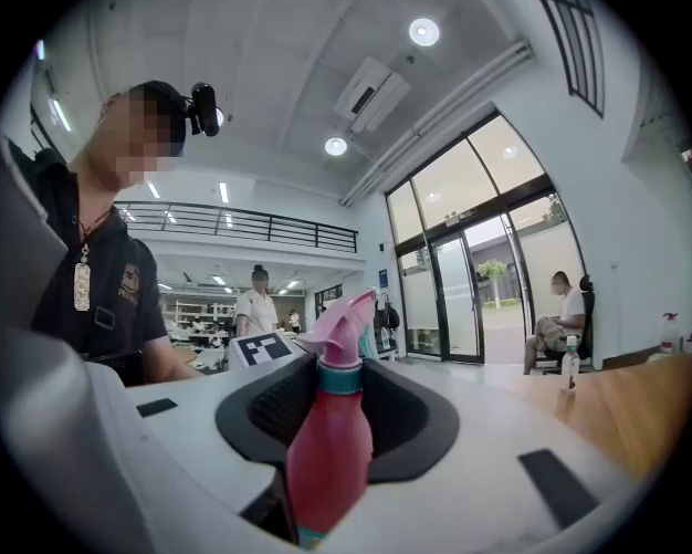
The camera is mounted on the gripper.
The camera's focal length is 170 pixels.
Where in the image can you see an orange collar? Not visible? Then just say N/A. N/A
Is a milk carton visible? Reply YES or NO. NO
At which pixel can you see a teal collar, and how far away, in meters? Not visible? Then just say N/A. x=341, y=376, 0.09 m
